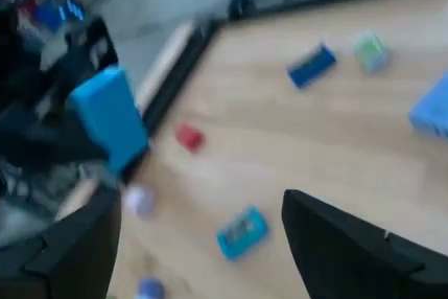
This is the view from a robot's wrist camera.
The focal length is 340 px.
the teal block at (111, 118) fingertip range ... 13 cm
